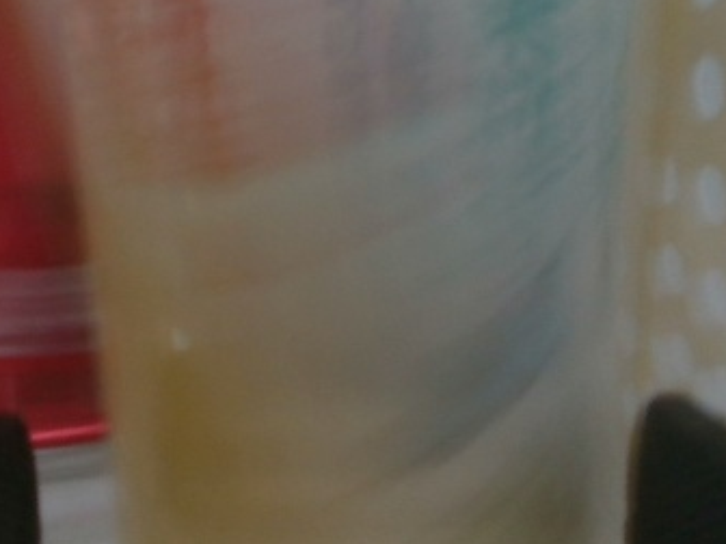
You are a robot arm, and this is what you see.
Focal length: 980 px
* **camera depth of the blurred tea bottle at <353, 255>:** 7.8 in
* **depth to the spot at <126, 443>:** 8.1 in
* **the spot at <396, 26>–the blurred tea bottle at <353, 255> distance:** 1.8 in
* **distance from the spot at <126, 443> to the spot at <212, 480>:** 0.8 in
